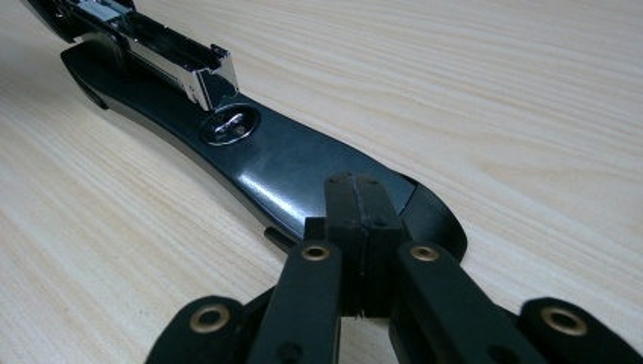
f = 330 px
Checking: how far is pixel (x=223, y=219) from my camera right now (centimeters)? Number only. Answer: 13.4
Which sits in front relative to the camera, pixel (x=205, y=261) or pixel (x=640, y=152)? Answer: pixel (x=205, y=261)
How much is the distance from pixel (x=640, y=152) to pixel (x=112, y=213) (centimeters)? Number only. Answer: 23.6
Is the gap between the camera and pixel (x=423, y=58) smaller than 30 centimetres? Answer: yes
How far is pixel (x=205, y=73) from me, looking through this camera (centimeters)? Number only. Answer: 12.5
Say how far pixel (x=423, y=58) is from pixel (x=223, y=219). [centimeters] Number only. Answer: 15.6
